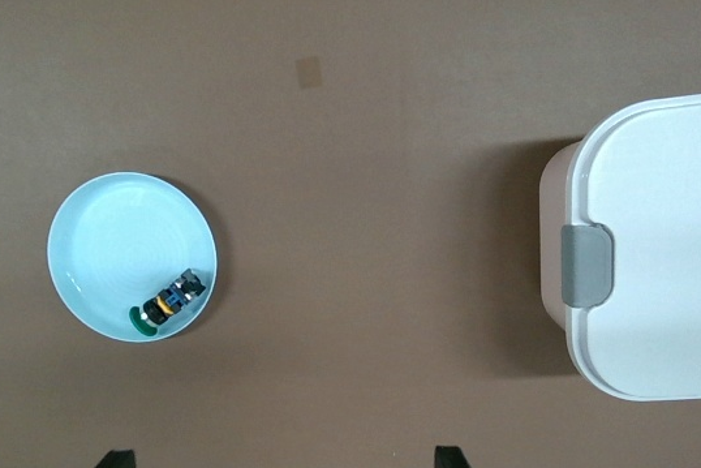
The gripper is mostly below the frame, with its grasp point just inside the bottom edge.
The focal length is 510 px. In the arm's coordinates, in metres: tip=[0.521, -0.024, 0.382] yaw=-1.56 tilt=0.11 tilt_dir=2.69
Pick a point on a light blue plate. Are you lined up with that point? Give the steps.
Light blue plate: at (127, 231)
Going straight down, the gripper lands at: (329, 255)
Offset right in the picture ~ -0.221 m
Offset up in the picture ~ 0.030 m
Picture right, in the arm's axes = (cos(yaw), sin(yaw)) = (cos(-1.56), sin(-1.56)) = (0.011, -1.000)
Picture up, in the arm's axes = (-sin(yaw), cos(yaw)) = (1.000, 0.011)
Move = offset right * picture right + offset up * picture up = -0.221 * (0.011, -1.000) + 0.030 * (1.000, 0.011) = (0.028, 0.221) m
Goal = tip + move = (0.521, -0.024) + (0.028, 0.221) = (0.549, 0.197) m
Distance to move = sqrt(0.028**2 + 0.221**2) = 0.223 m
Lined up (within 0.02 m)? 0.223 >= 0.02, so no
